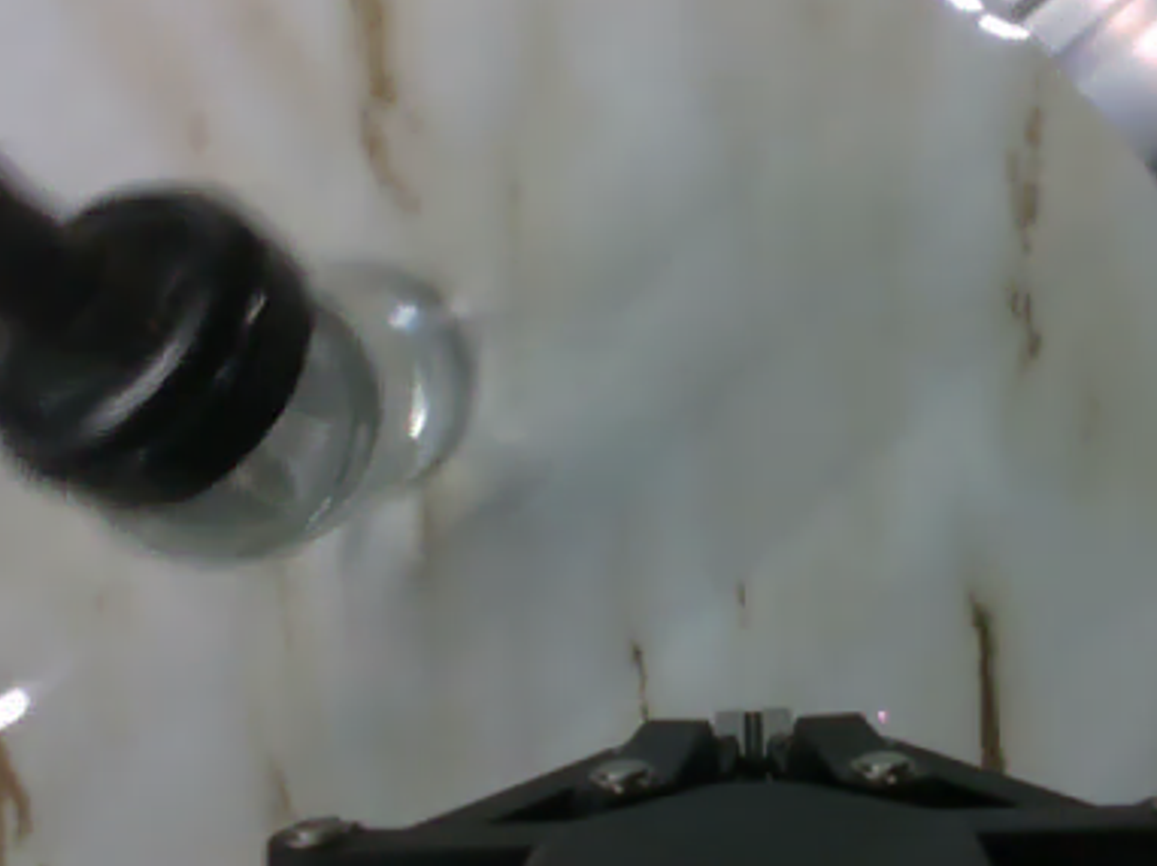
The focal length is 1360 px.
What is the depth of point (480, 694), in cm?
38.2
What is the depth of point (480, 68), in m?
0.370
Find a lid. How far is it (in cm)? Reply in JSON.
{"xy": [140, 301], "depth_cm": 25.7}
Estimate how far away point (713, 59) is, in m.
0.371
